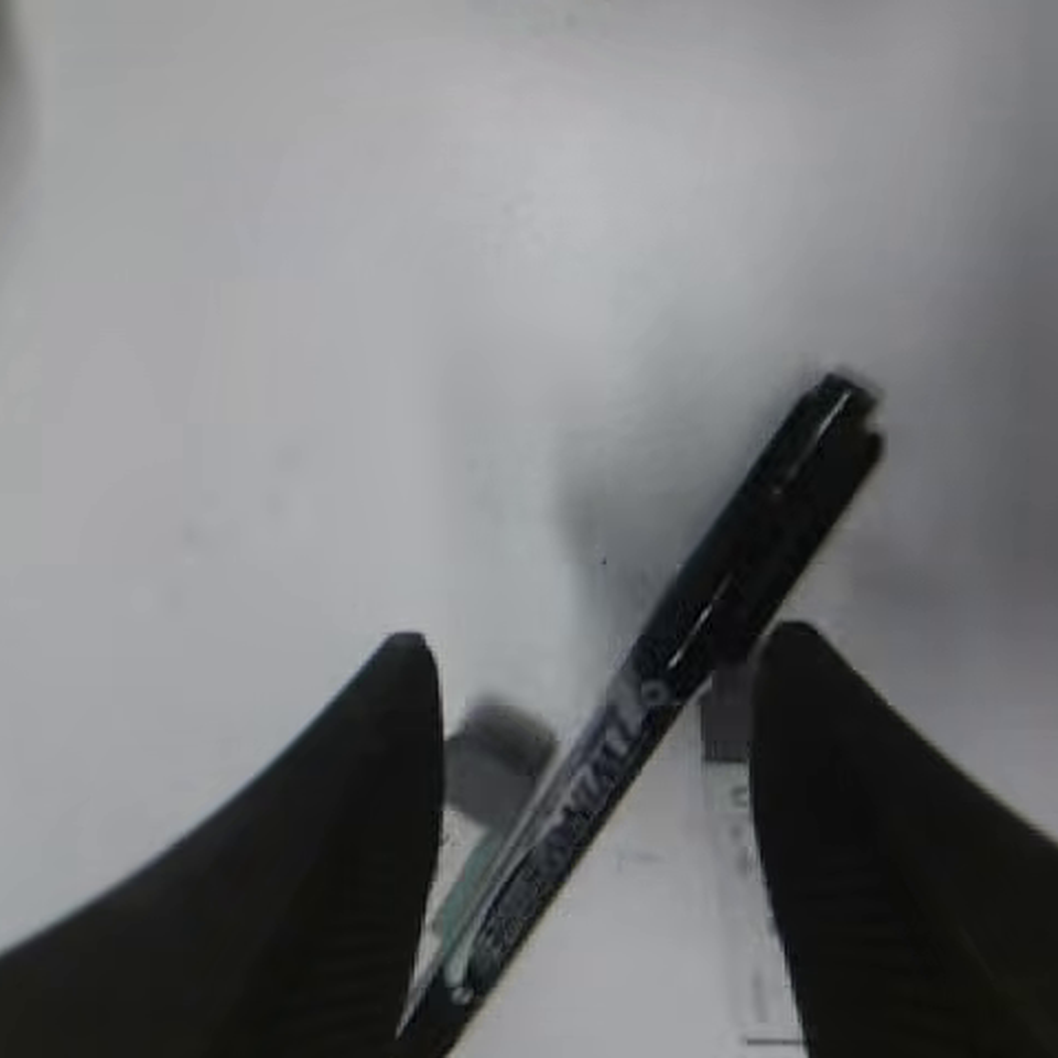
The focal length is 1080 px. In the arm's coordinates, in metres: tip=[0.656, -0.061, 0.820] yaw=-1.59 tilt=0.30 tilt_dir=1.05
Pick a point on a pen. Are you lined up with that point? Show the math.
Pen: pixel (737, 583)
Going straight down, the gripper lands at: (660, 597)
Offset right in the picture ≈ 0.010 m
Offset up in the picture ≈ 0.003 m
Picture right, in the arm's axes = (cos(yaw), sin(yaw)) = (cos(-1.59), sin(-1.59)) = (-0.019, -1.000)
Picture up, in the arm's axes = (-sin(yaw), cos(yaw)) = (1.000, -0.019)
Move = offset right × picture right + offset up × picture up = 0.010 × (-0.019, -1.000) + 0.003 × (1.000, -0.019) = (0.003, -0.010) m
New position = tip + move = (0.656, -0.061) + (0.003, -0.010) = (0.659, -0.071) m
Distance to move = √(0.003² + (-0.010)²) = 0.010 m
Lined up (within 0.02 m)? 0.010 < 0.02, so yes
